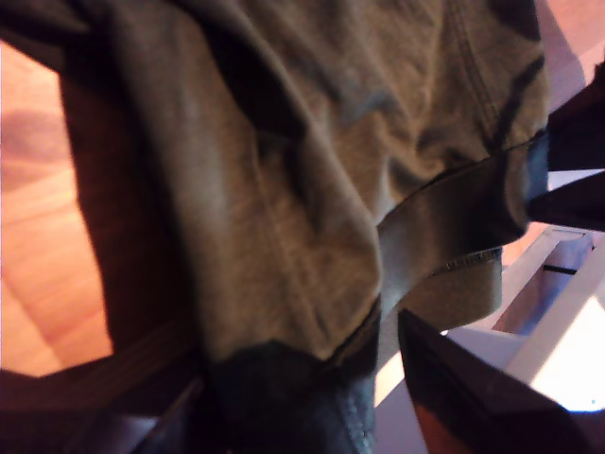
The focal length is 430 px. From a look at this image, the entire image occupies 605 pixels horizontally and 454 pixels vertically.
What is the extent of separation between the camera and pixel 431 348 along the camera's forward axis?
103mm

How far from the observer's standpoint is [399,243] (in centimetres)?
15.6

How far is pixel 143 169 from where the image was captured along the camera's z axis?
0.11 m

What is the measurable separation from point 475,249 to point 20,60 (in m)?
0.17

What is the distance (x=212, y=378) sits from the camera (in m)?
0.10

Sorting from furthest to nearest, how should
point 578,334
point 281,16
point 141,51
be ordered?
point 578,334
point 281,16
point 141,51

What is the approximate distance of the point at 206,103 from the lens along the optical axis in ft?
0.31

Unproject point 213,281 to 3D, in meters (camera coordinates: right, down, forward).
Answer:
(-0.022, 0.010, 0.094)

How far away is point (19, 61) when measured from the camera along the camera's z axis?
91 millimetres

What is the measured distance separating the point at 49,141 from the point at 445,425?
109 millimetres

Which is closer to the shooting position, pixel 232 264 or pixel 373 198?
pixel 232 264

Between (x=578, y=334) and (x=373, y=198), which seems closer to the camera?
(x=373, y=198)

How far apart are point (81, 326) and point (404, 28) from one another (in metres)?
0.14

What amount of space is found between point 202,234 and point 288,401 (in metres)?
0.04

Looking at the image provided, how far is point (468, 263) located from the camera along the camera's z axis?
185 millimetres

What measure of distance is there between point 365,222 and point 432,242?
59mm

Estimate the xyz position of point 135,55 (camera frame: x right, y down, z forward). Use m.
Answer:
(-0.036, -0.036, 0.087)

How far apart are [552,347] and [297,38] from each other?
267mm

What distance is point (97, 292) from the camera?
107 millimetres

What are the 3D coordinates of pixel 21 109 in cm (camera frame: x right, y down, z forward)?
(-6.3, -2.7, 9.2)

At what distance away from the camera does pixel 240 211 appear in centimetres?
9.9

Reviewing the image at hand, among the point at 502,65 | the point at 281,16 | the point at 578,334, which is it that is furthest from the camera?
the point at 578,334

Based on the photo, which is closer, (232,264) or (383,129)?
(232,264)
